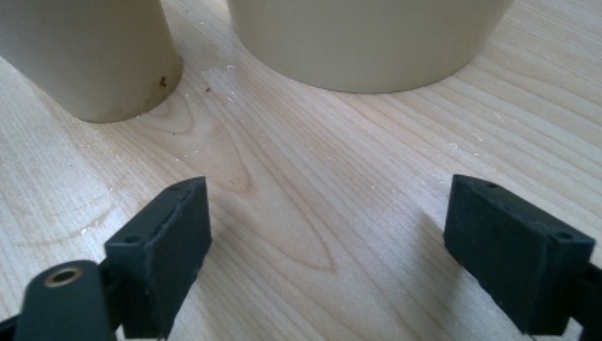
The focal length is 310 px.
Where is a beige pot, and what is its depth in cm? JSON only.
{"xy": [369, 43], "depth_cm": 11.0}
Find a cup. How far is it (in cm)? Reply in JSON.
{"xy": [91, 57], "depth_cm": 10.0}
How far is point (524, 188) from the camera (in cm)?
11.0
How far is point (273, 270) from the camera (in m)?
0.10
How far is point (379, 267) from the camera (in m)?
0.10
